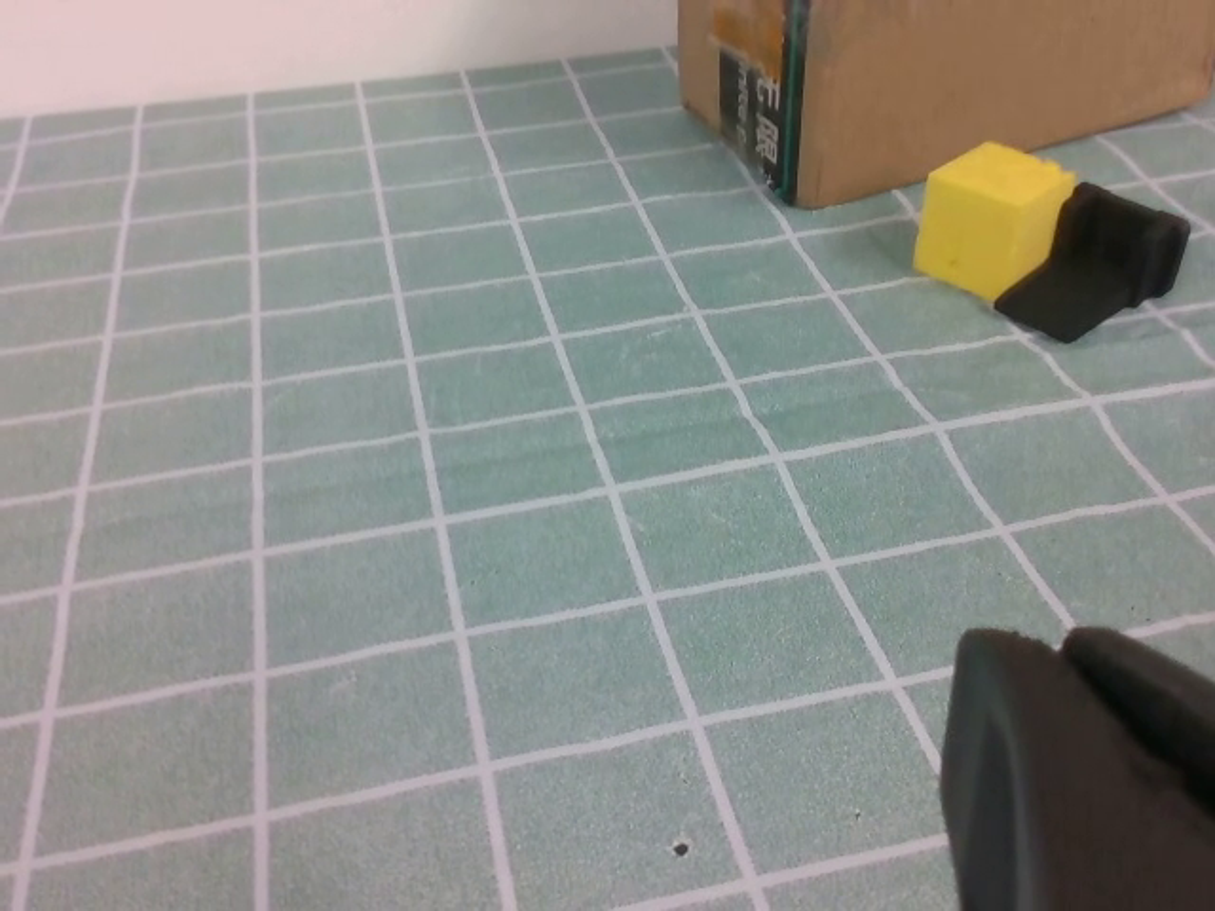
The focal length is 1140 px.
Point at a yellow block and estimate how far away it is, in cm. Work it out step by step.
Position in the image: (988, 217)
Edge pixels: (960, 287), (1014, 150)
Apparent span = √((1014 − 960)² + (287 − 150)²) = 147 px
Real span ≈ 5.0 cm
Depth = focal length × real span ÷ apparent span = 1140 × 5.0 ÷ 147 = 38.8 cm
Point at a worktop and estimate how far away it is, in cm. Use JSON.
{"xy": [477, 477], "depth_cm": 34.1}
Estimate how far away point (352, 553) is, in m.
0.320
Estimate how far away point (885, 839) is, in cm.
24.1
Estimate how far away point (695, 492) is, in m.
0.329
